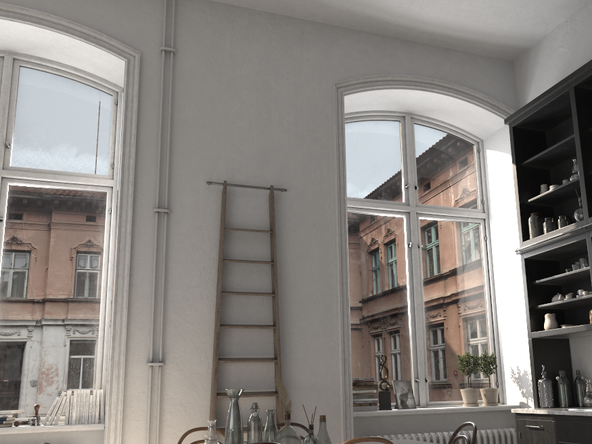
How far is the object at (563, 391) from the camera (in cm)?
498.3
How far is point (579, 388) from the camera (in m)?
4.972
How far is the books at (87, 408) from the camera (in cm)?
448.5
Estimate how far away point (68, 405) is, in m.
4.446
